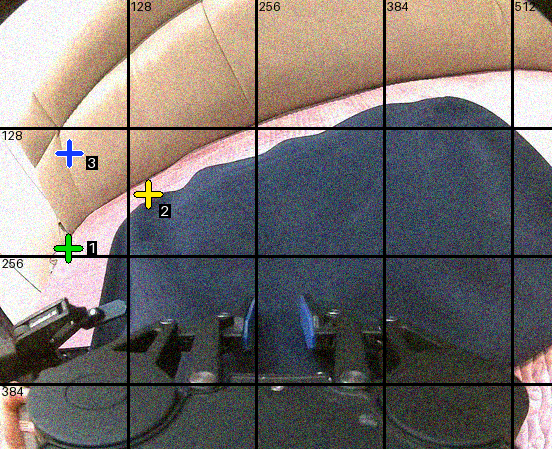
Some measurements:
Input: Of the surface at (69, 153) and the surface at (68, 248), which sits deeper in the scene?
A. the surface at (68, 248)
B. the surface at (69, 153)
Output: A. the surface at (68, 248)
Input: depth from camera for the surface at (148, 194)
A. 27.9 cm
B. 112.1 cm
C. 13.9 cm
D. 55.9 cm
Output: D. 55.9 cm
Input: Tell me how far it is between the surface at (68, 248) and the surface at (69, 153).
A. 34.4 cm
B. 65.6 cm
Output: A. 34.4 cm
